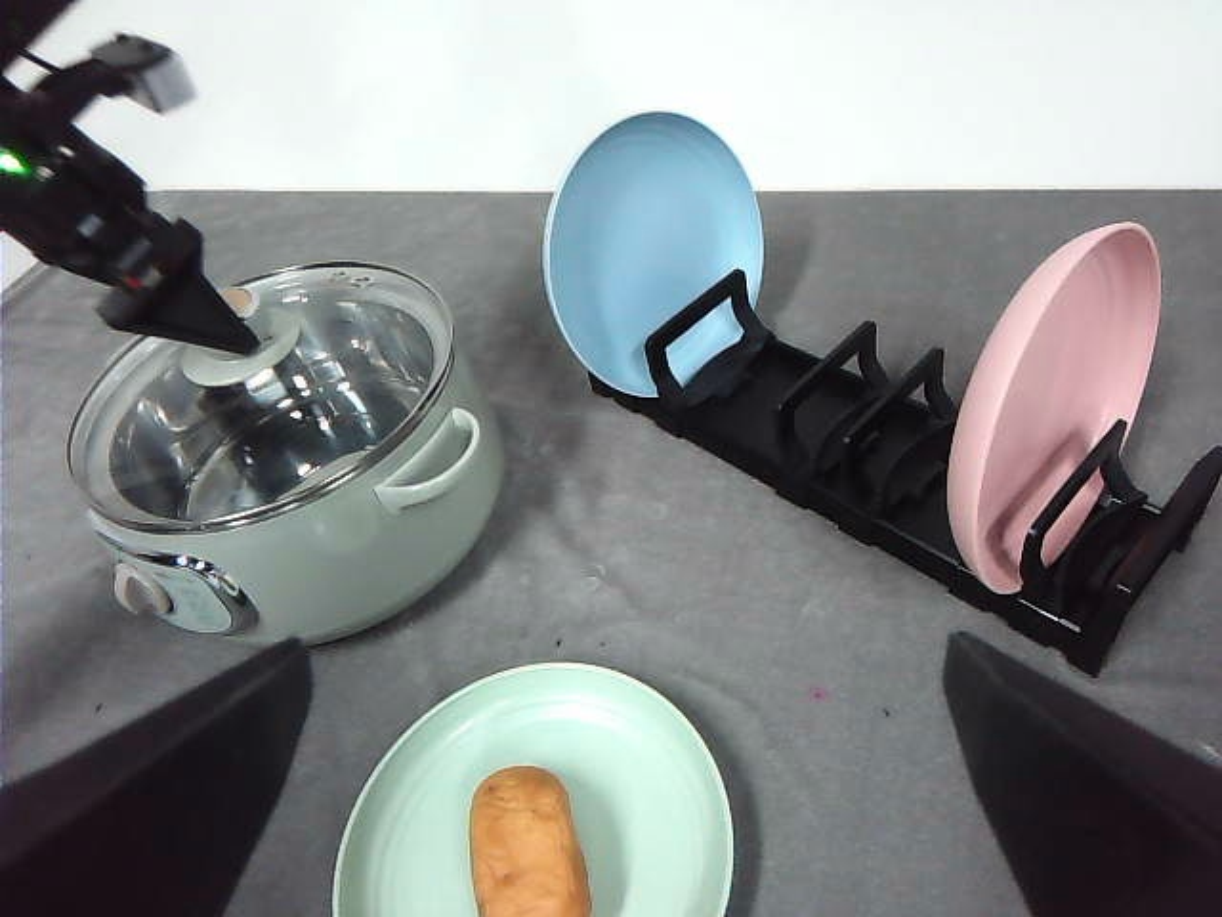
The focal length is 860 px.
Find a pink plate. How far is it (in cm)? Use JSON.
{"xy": [1060, 423], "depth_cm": 52.2}
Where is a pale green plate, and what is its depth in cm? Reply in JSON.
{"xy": [392, 849], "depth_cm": 45.5}
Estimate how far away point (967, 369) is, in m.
0.651
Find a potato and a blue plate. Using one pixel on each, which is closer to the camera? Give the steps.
Potato: pixel (529, 841), depth ≈ 40.5 cm
Blue plate: pixel (650, 230), depth ≈ 64.7 cm
Depths: 40.5 < 64.7
Answer: potato
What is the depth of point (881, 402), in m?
0.535
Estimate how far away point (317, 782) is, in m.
0.498
